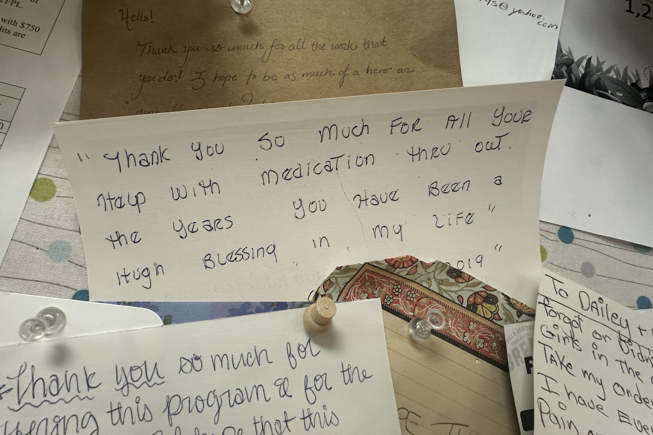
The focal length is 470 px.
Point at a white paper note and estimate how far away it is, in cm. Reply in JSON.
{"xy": [309, 190], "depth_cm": 15.4}
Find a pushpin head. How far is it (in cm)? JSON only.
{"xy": [42, 324], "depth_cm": 13.0}
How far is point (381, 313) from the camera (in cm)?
14.7
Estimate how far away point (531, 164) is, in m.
0.167
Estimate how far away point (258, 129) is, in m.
0.150
